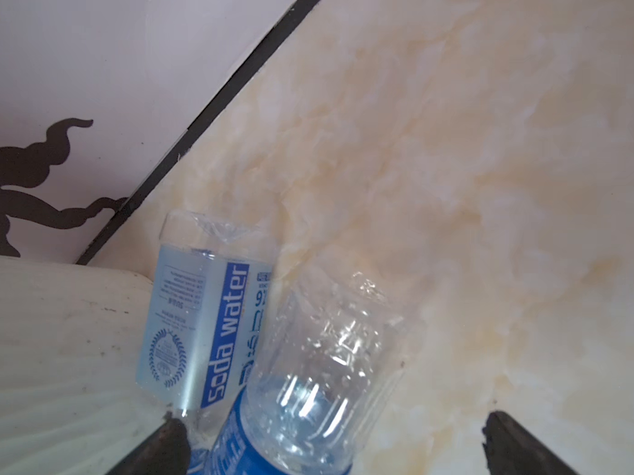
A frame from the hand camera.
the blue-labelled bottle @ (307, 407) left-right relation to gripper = Left
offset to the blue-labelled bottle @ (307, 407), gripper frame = 1.0 cm left, then 2.3 cm down, then 2.6 cm forward
